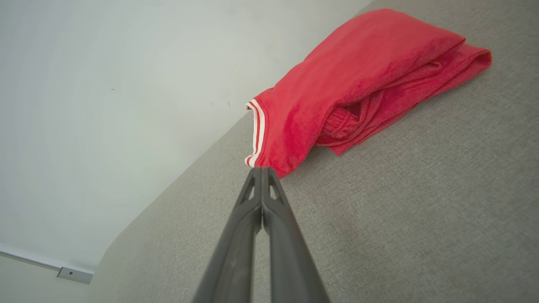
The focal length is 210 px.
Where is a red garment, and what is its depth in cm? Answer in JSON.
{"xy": [390, 60], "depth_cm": 16.6}
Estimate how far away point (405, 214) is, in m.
0.144
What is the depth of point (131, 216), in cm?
76.6
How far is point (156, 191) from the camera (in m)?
0.722
